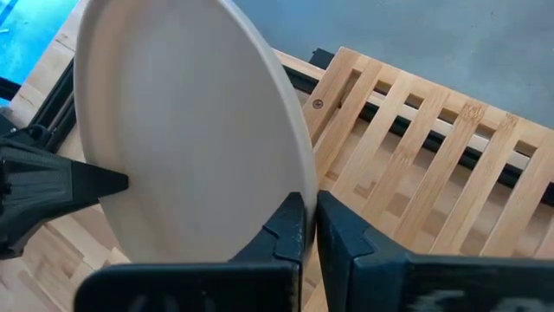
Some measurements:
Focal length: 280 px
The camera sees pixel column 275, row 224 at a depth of 76 millimetres.
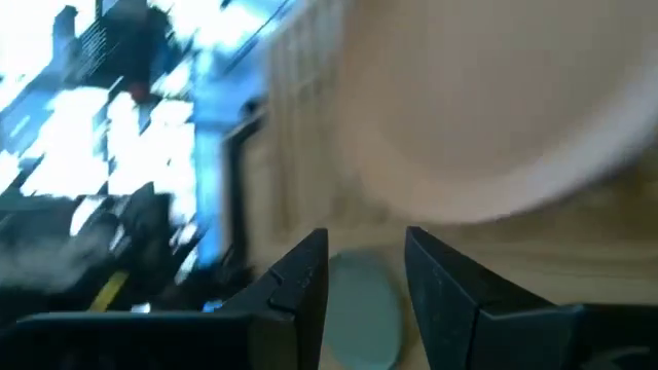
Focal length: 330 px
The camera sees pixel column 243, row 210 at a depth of 855 millimetres.
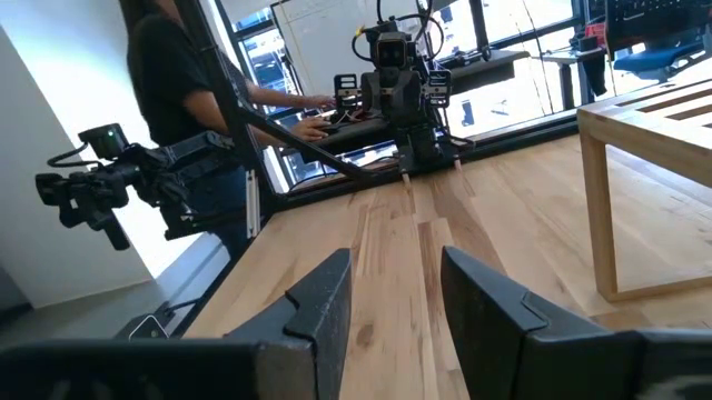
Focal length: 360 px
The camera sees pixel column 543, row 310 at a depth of 67 millimetres.
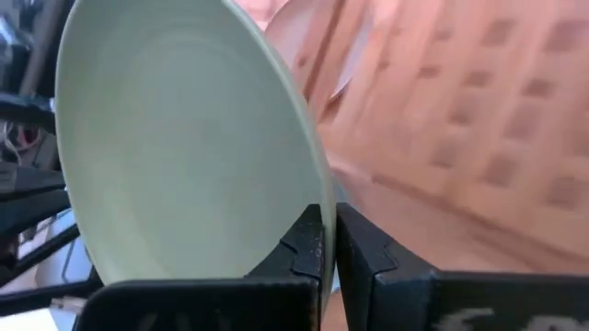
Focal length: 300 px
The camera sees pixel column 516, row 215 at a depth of 143 millimetres.
